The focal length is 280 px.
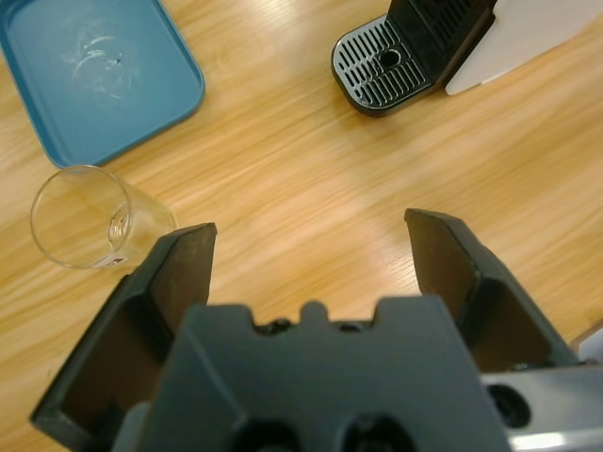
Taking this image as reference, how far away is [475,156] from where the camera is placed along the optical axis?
0.922 ft

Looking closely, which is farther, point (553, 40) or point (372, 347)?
point (553, 40)

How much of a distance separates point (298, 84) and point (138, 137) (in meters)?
0.16

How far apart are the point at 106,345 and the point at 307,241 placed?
214 millimetres

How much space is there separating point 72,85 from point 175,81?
0.11m

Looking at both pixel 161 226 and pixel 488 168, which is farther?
pixel 488 168

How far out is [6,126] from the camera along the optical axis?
276 millimetres

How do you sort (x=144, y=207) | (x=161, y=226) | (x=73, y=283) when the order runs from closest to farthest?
1. (x=144, y=207)
2. (x=161, y=226)
3. (x=73, y=283)

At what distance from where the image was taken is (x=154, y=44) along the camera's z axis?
283mm

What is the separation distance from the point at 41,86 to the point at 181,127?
0.514 feet

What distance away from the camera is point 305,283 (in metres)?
0.27

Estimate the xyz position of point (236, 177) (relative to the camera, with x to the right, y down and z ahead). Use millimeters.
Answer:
(-71, -66, 276)

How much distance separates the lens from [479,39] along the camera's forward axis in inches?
8.21

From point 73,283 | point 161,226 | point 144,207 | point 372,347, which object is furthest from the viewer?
point 73,283

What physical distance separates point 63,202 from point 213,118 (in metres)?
0.15

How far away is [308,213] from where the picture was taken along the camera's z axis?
274 millimetres

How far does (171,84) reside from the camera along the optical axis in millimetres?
280

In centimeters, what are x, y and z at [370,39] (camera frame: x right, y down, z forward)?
(5.9, -19.3, 26.2)

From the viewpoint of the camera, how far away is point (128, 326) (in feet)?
0.24

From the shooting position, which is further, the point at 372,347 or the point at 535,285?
the point at 535,285

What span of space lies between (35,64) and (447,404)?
0.45 meters

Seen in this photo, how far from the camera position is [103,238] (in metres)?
0.27

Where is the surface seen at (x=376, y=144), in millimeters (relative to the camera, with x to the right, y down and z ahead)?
(69, -100, 281)
